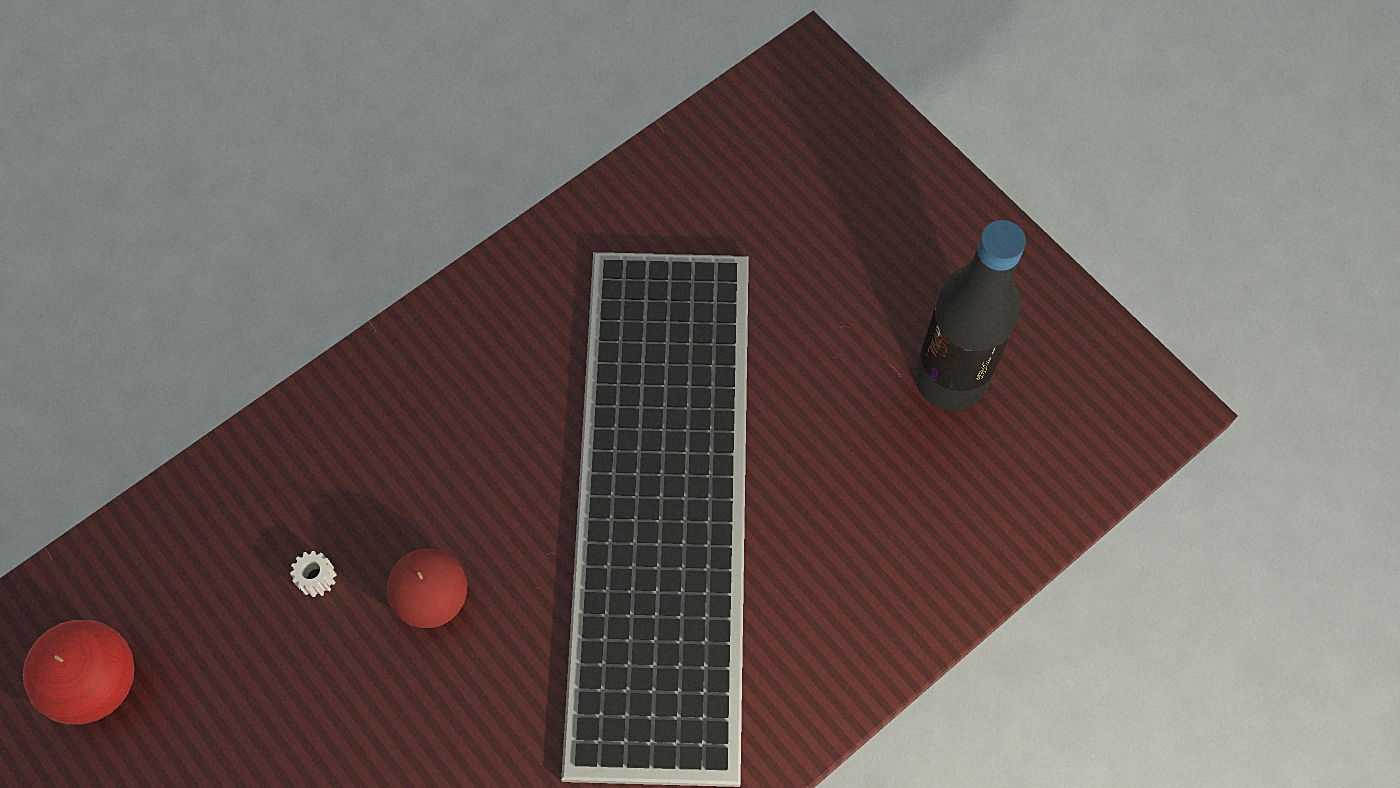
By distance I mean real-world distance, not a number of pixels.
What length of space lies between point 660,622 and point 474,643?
143mm

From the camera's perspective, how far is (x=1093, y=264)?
1.988 m

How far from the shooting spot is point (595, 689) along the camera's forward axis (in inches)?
45.23

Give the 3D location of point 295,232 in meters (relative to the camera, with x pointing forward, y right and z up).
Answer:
(2.000, -0.522, 0.208)

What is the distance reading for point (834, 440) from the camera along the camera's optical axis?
4.079 feet

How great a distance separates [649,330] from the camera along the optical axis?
1.262m

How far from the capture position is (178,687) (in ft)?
3.811

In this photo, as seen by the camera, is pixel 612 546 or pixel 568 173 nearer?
pixel 612 546

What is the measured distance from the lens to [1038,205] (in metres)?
2.022

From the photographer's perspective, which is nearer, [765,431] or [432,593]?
[432,593]

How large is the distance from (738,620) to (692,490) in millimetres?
109

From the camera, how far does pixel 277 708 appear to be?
1156 millimetres

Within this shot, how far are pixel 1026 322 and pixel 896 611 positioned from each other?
274mm

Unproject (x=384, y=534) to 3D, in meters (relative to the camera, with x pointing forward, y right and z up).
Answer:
(1.210, -0.246, -0.110)

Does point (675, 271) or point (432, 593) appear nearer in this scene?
point (432, 593)

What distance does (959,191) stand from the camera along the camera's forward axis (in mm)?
1335

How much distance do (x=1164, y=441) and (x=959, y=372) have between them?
0.630 feet
